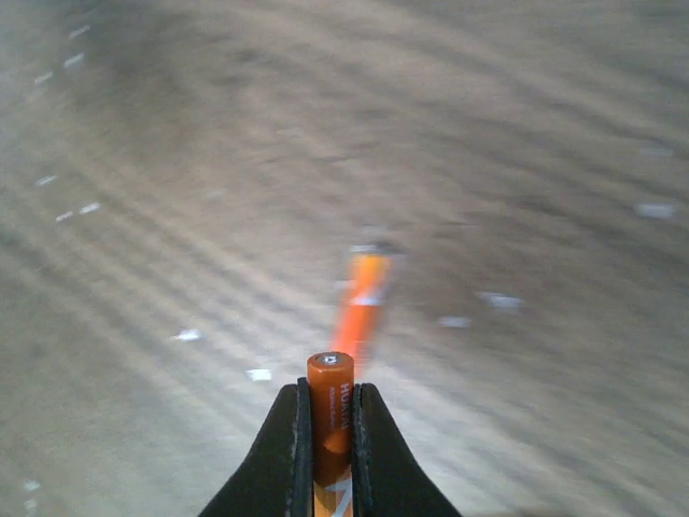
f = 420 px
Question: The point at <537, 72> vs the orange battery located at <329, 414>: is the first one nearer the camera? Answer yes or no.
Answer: No.

